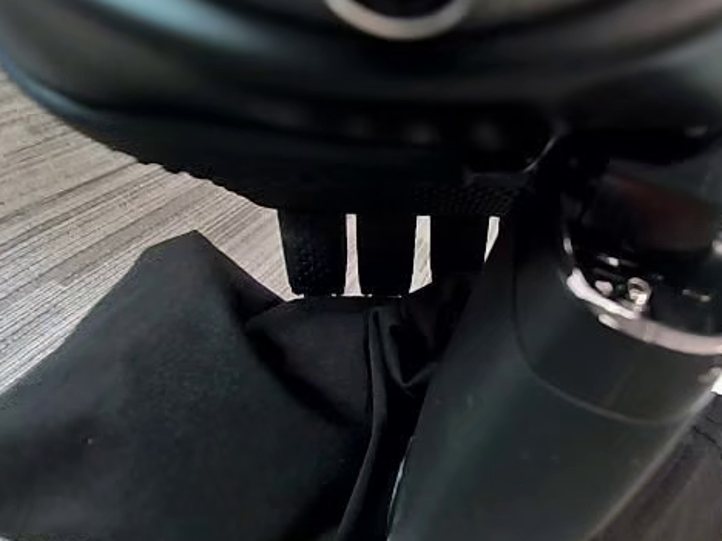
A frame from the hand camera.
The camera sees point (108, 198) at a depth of 71.0 cm.
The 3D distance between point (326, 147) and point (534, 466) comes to 5.7 cm.
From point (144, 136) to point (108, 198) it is 71.8 cm.
